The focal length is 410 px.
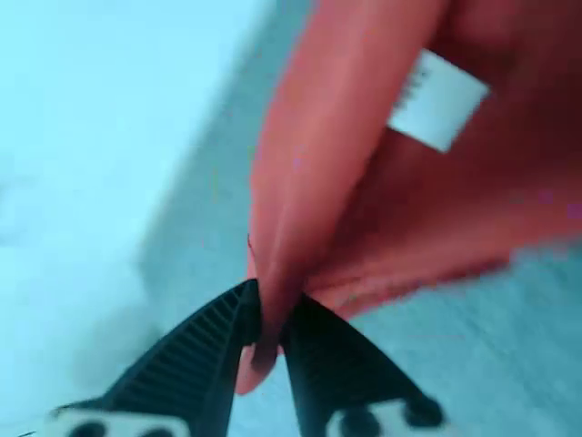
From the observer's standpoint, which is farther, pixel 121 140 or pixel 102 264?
pixel 102 264

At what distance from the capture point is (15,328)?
0.658 m

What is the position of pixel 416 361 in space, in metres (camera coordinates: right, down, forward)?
(0.103, 0.116, 0.336)

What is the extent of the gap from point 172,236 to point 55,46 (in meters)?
0.296

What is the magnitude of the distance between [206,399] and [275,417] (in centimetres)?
40.9

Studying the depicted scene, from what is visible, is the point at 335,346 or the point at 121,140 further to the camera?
the point at 121,140

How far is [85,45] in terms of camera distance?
0.405 m

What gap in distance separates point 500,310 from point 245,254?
28.6cm

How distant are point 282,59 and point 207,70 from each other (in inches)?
3.77

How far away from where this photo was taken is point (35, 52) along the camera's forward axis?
387mm

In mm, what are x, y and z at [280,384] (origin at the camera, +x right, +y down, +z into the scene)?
(-10, 179, 446)

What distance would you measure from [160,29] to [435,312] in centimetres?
38.3

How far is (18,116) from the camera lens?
0.423 meters

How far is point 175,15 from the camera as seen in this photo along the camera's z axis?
42.9cm

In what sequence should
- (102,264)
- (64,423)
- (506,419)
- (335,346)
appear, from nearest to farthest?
(64,423) < (335,346) < (506,419) < (102,264)

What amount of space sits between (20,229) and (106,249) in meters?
0.130

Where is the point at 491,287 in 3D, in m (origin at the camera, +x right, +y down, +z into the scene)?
(0.145, 0.049, 0.296)

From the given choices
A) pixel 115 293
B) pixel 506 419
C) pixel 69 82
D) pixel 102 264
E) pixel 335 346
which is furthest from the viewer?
pixel 115 293

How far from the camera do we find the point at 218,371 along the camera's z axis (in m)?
0.093

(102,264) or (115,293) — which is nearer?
(102,264)

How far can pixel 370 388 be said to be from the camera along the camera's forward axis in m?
0.087

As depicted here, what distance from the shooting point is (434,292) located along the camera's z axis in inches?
12.79

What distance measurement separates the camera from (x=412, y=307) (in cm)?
33.9
